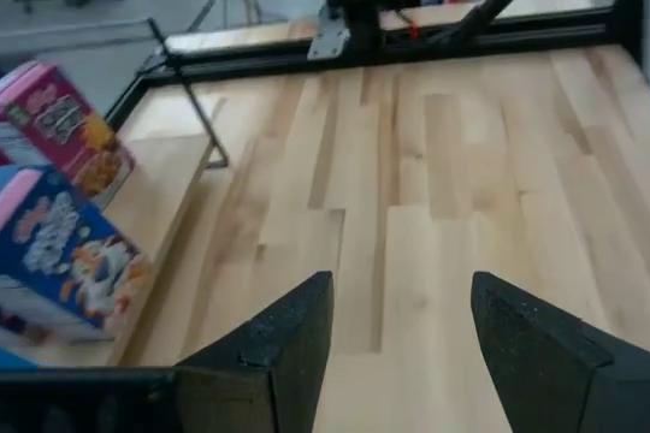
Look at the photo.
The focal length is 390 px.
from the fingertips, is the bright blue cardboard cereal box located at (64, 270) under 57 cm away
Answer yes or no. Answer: Yes.
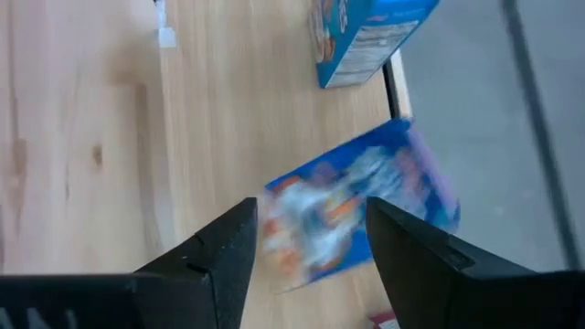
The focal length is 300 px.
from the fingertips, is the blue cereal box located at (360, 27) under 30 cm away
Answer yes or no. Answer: Yes.
